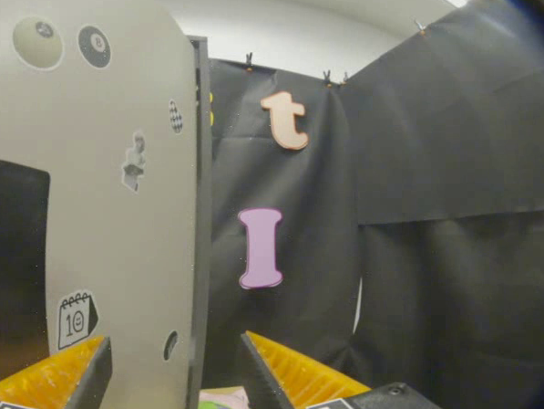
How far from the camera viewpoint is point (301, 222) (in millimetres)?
1117

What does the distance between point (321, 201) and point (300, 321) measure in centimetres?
52.5

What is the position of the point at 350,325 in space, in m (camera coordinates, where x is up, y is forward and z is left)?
(-0.546, 1.138, -0.367)

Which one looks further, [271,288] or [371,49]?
[371,49]

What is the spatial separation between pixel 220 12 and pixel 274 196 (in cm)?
111.3

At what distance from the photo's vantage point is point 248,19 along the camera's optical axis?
126.3 centimetres

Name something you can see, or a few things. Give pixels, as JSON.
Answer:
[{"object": "black bar handle", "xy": [15, 270]}, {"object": "dark vertical strip", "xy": [200, 238]}, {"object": "shoe cabinet door", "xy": [81, 193]}]

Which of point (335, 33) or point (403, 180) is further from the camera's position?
point (335, 33)

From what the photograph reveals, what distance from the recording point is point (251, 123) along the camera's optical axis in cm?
110.4

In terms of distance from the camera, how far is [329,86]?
4.326ft

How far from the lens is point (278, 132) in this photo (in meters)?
1.138

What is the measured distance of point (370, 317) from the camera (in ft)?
3.544

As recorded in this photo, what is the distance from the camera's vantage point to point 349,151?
1.260 meters

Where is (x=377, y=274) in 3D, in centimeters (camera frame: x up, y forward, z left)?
(-28.5, 109.1, -43.0)

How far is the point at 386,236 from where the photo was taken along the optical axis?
1.074 meters

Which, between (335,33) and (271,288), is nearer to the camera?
(271,288)

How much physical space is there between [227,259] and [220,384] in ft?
1.794

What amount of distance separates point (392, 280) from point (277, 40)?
1283mm
